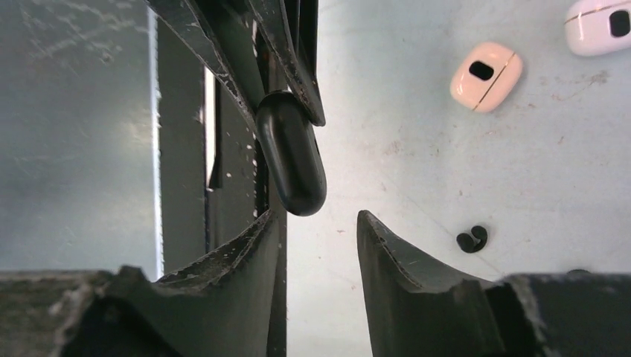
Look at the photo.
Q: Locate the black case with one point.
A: <290, 152>
